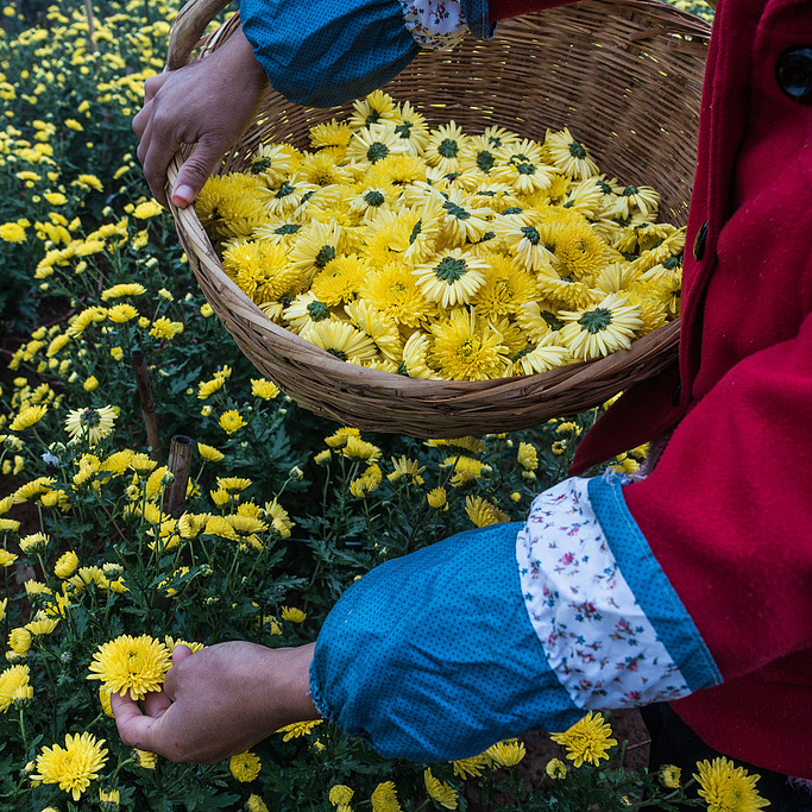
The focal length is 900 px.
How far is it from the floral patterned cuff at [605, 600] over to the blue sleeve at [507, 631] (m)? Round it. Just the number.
0.07
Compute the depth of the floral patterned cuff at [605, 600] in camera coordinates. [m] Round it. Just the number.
0.59
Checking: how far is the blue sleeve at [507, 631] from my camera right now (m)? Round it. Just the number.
0.61
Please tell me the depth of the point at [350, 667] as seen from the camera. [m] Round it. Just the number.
0.65
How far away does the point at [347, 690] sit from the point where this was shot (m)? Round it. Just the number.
0.65
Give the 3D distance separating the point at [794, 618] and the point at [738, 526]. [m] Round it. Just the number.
0.07
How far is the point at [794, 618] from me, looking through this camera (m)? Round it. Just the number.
0.56
